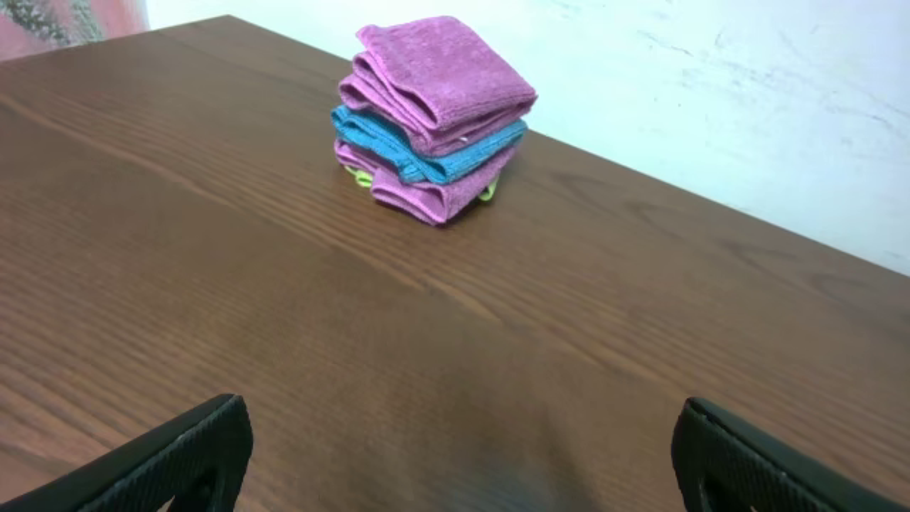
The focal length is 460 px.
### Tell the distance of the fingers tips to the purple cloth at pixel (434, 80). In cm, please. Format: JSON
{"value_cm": 30.7}

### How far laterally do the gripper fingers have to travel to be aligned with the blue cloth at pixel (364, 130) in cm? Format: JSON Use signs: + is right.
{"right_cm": -7.5}

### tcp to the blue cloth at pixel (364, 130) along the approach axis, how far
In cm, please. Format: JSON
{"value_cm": 30.0}

